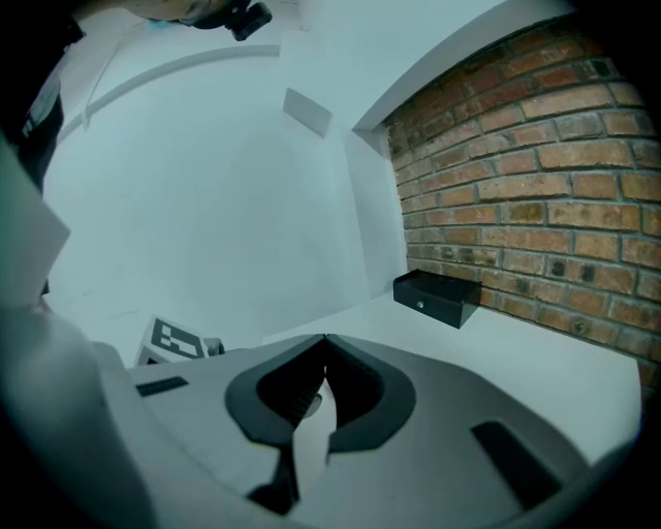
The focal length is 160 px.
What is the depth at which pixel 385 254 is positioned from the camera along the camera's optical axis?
0.598m

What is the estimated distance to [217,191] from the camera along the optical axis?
495 millimetres

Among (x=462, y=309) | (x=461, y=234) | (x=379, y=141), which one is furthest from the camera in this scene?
(x=379, y=141)

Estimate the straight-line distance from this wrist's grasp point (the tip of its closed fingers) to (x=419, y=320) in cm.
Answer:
39.9

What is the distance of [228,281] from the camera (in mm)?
554

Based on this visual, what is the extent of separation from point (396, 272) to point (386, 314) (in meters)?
0.229

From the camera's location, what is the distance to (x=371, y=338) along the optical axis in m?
0.370

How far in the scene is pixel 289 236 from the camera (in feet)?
2.006

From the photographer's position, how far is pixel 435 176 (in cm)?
40.2

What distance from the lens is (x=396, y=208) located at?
1.911 ft

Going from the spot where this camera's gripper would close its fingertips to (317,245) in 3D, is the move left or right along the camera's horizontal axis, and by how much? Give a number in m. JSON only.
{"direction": "left", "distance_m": 0.044}

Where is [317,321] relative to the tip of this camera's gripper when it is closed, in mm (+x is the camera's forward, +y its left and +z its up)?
(395, 34, -148)

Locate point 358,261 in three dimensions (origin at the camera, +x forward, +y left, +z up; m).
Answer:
(0.606, -0.116, 0.001)

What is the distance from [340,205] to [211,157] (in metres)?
0.574

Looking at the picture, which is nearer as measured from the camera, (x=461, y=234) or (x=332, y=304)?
(x=461, y=234)

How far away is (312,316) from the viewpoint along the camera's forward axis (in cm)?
68.7

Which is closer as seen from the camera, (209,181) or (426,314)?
(426,314)

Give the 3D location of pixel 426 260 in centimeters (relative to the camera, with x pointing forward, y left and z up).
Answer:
(52.7, -36.1, 0.5)

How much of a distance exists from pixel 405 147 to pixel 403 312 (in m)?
0.584

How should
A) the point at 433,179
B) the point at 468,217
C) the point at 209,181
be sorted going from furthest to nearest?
1. the point at 209,181
2. the point at 433,179
3. the point at 468,217

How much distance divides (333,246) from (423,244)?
36.8 centimetres

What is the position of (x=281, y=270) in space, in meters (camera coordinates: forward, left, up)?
(0.617, 0.197, -0.033)

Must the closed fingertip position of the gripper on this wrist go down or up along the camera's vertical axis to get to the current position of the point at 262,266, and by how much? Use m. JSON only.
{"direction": "up", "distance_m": 0.037}

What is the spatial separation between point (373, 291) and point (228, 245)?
599 mm

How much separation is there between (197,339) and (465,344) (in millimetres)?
470

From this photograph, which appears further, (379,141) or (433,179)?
(379,141)

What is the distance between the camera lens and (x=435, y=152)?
0.370 meters
